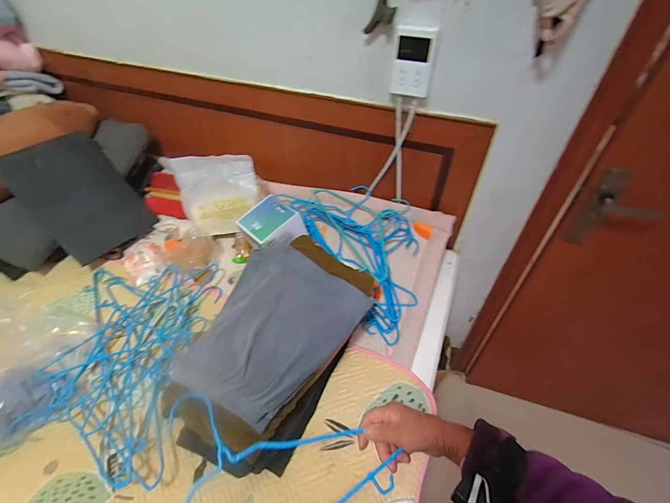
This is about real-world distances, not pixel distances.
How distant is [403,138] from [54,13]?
117.5cm

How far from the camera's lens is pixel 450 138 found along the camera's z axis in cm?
82.5

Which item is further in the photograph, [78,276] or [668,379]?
[668,379]

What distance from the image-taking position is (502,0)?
2.057 ft

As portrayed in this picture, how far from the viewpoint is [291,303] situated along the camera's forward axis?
71.7cm

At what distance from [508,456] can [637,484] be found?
131.1 cm

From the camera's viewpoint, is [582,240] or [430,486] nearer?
[582,240]

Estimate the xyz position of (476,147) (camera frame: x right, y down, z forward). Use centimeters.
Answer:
(33.3, -24.5, 80.5)

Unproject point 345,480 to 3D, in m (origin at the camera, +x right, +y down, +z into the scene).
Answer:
(0.018, 0.399, 0.595)

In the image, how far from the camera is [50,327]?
2.514 ft

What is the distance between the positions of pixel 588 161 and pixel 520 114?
173mm

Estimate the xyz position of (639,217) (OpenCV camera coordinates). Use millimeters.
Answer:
(614, -69, 687)

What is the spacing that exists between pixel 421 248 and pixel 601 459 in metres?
1.096

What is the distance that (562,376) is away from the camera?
1.286m

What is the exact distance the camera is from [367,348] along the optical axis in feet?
2.536

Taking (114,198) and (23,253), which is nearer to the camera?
(23,253)

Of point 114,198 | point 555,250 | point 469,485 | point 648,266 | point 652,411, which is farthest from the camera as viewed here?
point 652,411

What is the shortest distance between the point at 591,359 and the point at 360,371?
932 millimetres

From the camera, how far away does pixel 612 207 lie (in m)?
0.717

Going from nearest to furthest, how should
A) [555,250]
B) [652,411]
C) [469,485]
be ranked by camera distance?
1. [469,485]
2. [555,250]
3. [652,411]

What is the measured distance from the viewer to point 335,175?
1.024 meters

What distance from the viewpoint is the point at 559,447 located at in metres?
1.274

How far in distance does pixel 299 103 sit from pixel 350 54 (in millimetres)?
208
